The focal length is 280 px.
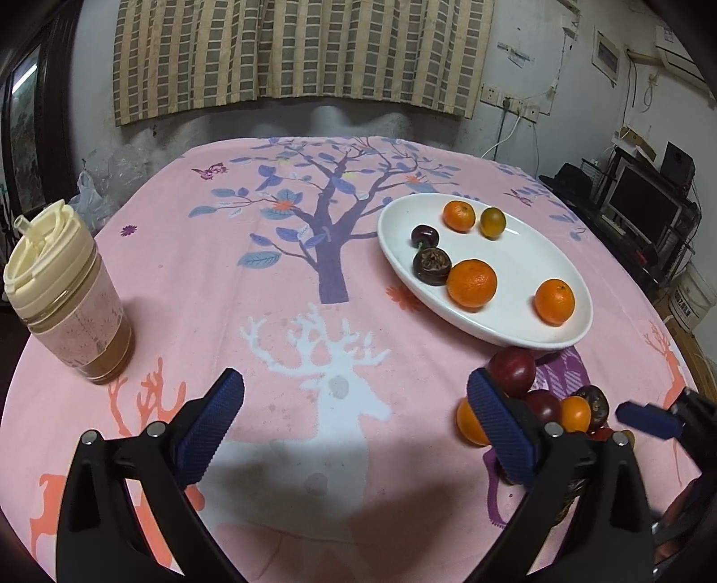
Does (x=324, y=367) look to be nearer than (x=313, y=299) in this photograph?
Yes

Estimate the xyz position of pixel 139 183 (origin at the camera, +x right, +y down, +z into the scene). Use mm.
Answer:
(-912, -474, 829)

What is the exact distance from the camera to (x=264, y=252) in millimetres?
262

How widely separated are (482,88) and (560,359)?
3.789ft

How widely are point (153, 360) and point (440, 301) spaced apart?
21.6cm

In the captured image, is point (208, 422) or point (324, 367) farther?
point (324, 367)

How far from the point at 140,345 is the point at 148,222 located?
0.657 ft

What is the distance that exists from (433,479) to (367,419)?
5.7 centimetres

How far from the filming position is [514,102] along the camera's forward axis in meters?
0.84

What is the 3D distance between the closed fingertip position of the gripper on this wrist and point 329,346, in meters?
0.07

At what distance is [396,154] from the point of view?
0.51 meters

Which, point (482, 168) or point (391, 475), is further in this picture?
point (482, 168)

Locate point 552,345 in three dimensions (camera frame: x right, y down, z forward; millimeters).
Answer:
(148, 38, 165)

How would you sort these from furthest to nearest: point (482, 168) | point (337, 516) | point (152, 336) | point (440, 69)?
1. point (440, 69)
2. point (482, 168)
3. point (152, 336)
4. point (337, 516)

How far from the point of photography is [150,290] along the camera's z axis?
0.677 feet

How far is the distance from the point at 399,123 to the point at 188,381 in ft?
3.60

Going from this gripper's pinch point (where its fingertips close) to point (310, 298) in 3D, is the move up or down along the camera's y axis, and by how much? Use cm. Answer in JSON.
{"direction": "up", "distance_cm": 3.3}

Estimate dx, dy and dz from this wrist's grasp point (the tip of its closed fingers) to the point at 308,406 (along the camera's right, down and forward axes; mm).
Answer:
(-28, 35, 31)

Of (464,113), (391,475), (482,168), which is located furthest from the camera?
(464,113)

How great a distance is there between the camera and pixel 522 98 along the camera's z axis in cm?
82.3

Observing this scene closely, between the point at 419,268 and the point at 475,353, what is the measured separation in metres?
0.09

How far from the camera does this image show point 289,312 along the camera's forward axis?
21.3cm

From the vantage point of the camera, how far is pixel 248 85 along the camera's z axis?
60.9 centimetres

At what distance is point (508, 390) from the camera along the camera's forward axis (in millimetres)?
158

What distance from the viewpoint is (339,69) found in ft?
2.38

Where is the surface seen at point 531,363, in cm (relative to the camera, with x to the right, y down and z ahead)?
(12.4, 4.8, 16.2)

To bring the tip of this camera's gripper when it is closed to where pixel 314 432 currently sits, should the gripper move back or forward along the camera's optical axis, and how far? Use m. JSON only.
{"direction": "forward", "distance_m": 0.019}
